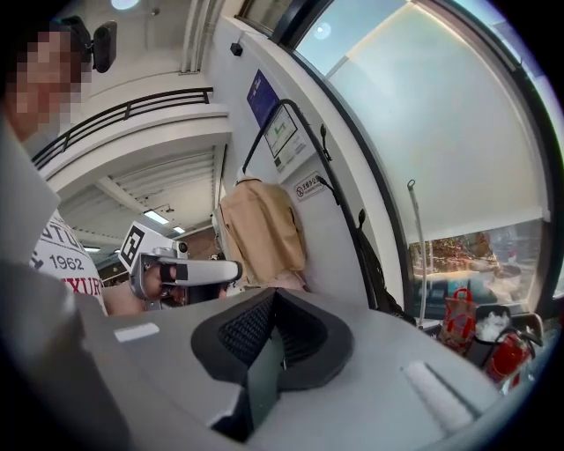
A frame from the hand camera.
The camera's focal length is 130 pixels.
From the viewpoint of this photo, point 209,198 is 382 centimeters away.
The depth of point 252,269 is 83 centimeters.
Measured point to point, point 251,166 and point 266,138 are 42 centimeters apart.
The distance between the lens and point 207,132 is 133 centimeters.
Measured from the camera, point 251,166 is 128 centimeters away.
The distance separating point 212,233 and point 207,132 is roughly 438 centimeters.
